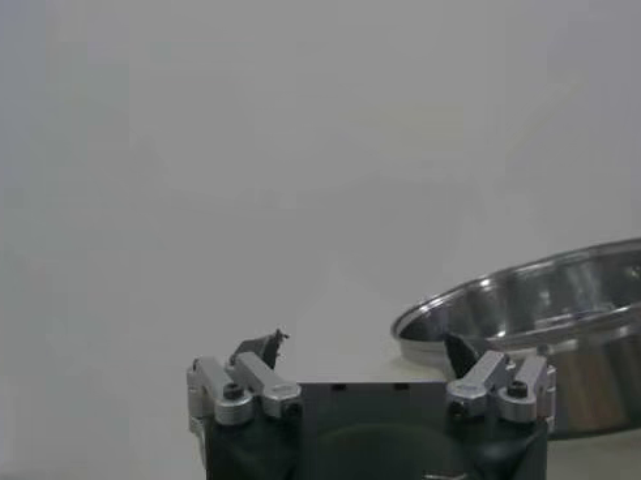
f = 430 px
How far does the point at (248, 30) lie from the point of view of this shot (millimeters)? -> Roughly 645 millimeters
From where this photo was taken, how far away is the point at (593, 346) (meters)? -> Roughly 0.264 meters
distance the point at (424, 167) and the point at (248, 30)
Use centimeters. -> Roughly 33.6 centimeters
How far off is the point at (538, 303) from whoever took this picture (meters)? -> Roughly 0.502 meters
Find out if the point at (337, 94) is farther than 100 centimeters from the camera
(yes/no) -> No
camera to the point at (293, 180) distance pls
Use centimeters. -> Roughly 65.1 centimeters
